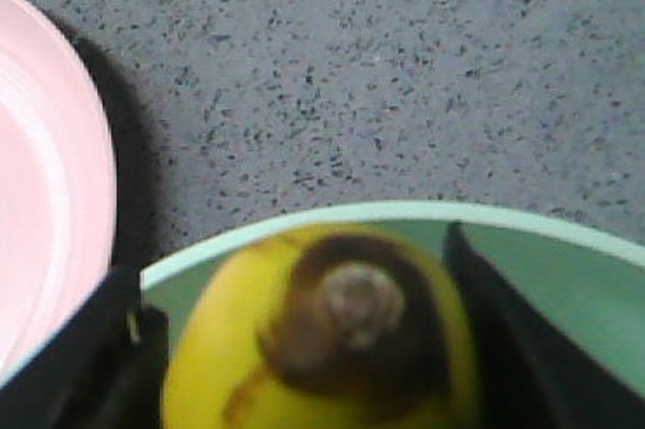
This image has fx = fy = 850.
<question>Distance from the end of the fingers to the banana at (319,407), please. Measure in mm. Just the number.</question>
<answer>40</answer>
